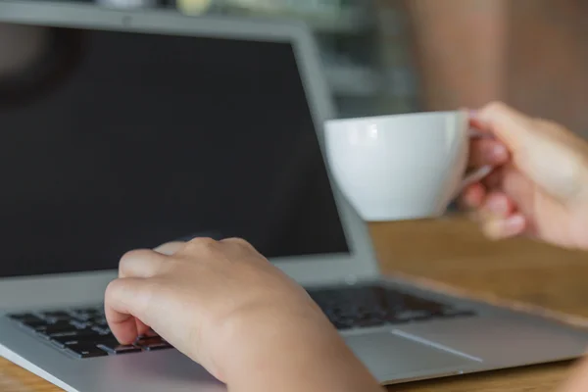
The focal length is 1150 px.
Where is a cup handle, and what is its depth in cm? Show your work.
Position in the image: (476, 172)
Endpoints: (456, 197), (481, 132)
Size in pixels = sqrt((481 - 456)**2 + (197 - 132)**2) = 70 px
True size ~ 4.5 cm
Depth = focal length * true size / size in pixels = 1150 * 4.5 / 70 = 73.9 cm
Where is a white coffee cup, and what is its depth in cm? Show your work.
Position in the image: (400, 164)
Endpoints: (329, 164), (490, 168)
Size in pixels = sqrt((490 - 329)**2 + (168 - 164)**2) = 161 px
True size ~ 9.7 cm
Depth = focal length * true size / size in pixels = 1150 * 9.7 / 161 = 69.3 cm
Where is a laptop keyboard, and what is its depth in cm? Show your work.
Position in the image: (334, 305)
Endpoints: (9, 317), (471, 313)
Size in pixels = sqrt((471 - 9)**2 + (317 - 313)**2) = 462 px
True size ~ 27.6 cm
Depth = focal length * true size / size in pixels = 1150 * 27.6 / 462 = 68.7 cm
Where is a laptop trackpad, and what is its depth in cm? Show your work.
Position in the image: (406, 356)
Endpoints: (349, 346), (480, 361)
Size in pixels = sqrt((480 - 349)**2 + (361 - 346)**2) = 132 px
True size ~ 7.1 cm
Depth = focal length * true size / size in pixels = 1150 * 7.1 / 132 = 61.9 cm
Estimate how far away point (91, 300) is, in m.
0.73
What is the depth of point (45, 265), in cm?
72.7
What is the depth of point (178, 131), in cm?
80.4
